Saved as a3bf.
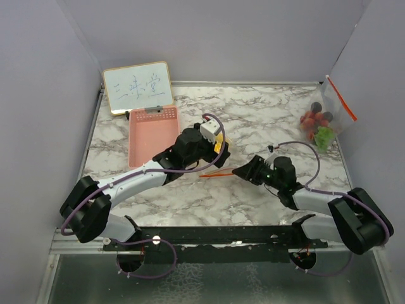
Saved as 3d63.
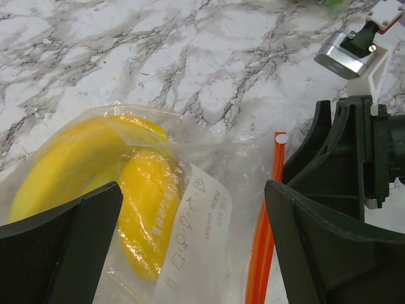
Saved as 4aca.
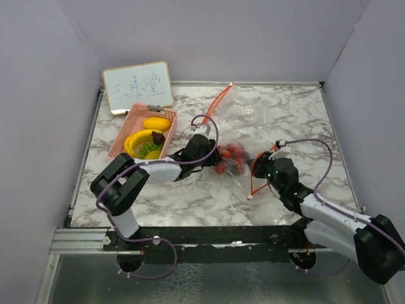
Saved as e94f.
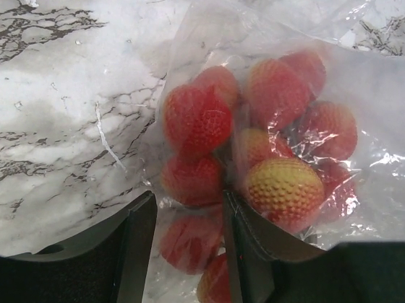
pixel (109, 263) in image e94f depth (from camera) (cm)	7.2
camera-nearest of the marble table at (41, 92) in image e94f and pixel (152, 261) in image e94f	marble table at (41, 92) in image e94f
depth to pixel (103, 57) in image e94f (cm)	17.0
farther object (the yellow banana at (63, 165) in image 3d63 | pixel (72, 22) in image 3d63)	pixel (72, 22) in image 3d63
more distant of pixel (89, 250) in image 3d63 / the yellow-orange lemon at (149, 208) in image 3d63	yellow-orange lemon at (149, 208) in image 3d63
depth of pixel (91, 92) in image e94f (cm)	16.6
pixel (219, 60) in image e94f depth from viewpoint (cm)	20.8
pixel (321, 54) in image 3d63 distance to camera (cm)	21.1
